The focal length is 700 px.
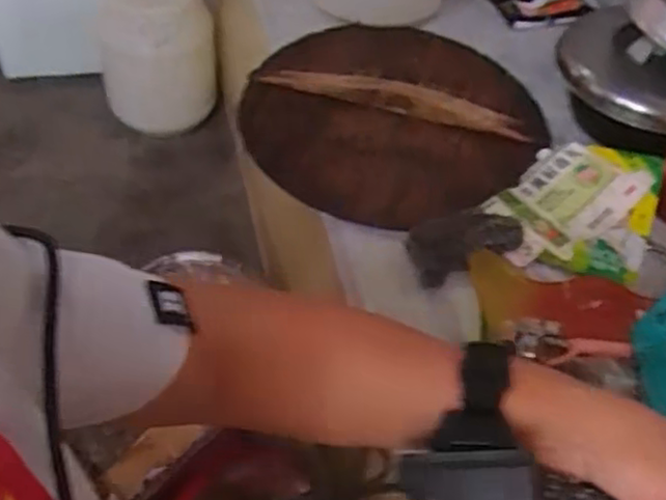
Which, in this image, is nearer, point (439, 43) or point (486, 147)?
point (486, 147)

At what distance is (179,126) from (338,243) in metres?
1.236

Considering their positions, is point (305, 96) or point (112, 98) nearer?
point (305, 96)

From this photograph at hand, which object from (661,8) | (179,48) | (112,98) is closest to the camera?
(661,8)

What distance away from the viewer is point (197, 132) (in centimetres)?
191.7

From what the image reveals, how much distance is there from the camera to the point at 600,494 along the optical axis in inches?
14.63

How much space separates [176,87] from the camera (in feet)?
6.112

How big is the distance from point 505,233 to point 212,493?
0.600m

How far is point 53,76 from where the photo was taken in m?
1.986

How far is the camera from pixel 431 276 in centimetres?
72.6

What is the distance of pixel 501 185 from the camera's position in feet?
2.680

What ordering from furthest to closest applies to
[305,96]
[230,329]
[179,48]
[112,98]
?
[112,98]
[179,48]
[305,96]
[230,329]

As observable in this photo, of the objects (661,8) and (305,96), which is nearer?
(661,8)

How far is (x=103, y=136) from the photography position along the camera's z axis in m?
2.009

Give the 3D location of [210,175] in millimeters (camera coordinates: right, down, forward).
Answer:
(-335, -202, 1914)

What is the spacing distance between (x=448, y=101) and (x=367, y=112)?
0.104 meters

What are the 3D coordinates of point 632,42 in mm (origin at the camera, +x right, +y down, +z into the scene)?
(361, -251, 846)

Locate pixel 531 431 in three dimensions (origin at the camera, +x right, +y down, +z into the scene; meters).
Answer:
(0.108, 0.099, 0.383)

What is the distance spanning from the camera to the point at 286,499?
104.5 cm

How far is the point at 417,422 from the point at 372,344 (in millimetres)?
50

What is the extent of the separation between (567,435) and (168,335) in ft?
0.710

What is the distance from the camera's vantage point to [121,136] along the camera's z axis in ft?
6.563

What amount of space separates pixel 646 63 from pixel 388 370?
64.9 centimetres
